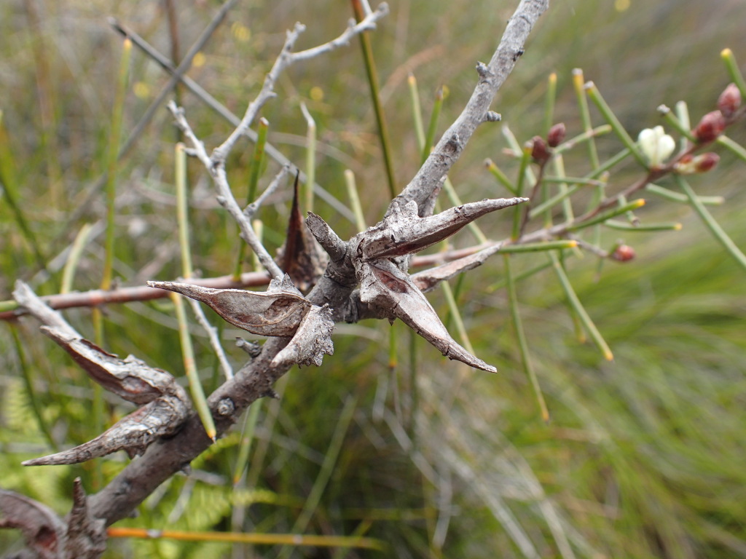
Input: Distance from camera to the spot at [307, 351]: does it exceed 20 cm?
A) No B) Yes
Output: A) No
Input: Depth estimate for the spot at [208, 426], please.
A) 9.0 cm B) 5.9 cm
Output: A) 9.0 cm
Input: How distant is the spot at [208, 426] from the dried seed pod near [421, 228]?
A) 9.6 cm B) 6.3 cm C) 2.7 cm D) 4.1 cm
Output: D) 4.1 cm
Input: What's the distance to the dried seed pod near [421, 228] from the camera position?
A) 5.0 cm B) 7.8 cm C) 12.3 cm D) 19.4 cm
Output: B) 7.8 cm
Input: What's the distance to the spot at [421, 231] from the camera position?
A) 7.8 cm B) 4.0 cm
Output: A) 7.8 cm
Input: what's the real distance the spot at [421, 231] to the spot at [430, 279]
Output: 1.5 cm
